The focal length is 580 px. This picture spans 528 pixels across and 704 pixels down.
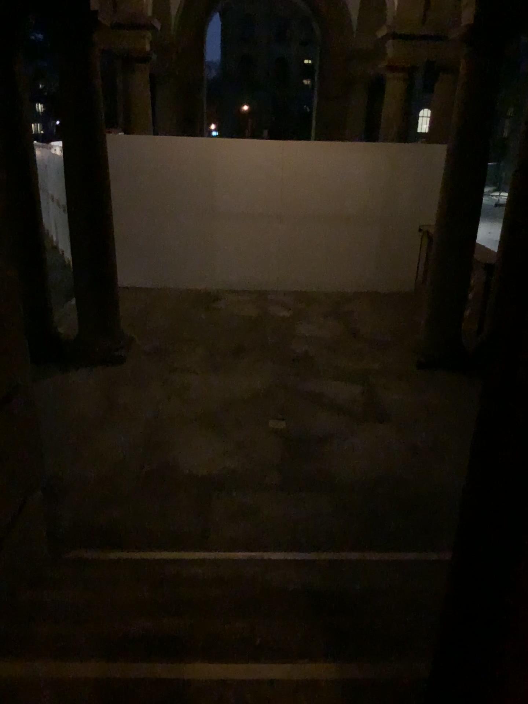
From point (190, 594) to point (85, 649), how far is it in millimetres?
633

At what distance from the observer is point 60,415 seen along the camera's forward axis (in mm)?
4836

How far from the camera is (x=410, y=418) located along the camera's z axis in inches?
195

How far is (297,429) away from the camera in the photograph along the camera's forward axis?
15.5 ft

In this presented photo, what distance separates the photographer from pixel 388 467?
4.23m

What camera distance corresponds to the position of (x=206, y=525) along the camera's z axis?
3.54m

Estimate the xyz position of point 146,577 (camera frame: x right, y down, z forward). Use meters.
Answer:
(-0.54, 1.08, 2.70)

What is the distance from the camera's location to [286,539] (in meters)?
3.41

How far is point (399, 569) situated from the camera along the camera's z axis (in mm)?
2939

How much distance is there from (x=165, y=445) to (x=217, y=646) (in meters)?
2.60

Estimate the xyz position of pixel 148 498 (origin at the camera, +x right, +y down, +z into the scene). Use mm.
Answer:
(-749, 1004, 3809)

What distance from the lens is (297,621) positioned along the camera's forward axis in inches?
85.4

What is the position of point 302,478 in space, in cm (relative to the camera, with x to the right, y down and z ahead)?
(28, 94, 409)

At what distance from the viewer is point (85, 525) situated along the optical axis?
3.46 meters
